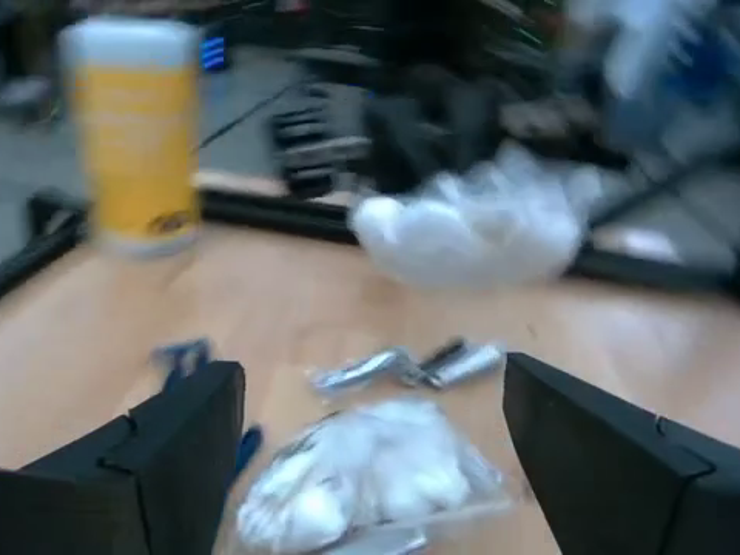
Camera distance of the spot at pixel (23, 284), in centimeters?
42.6 cm.
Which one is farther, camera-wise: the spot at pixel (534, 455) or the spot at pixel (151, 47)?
The spot at pixel (151, 47).
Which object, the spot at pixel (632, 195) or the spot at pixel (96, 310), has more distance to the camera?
The spot at pixel (632, 195).
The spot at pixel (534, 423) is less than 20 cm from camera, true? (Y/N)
Y.
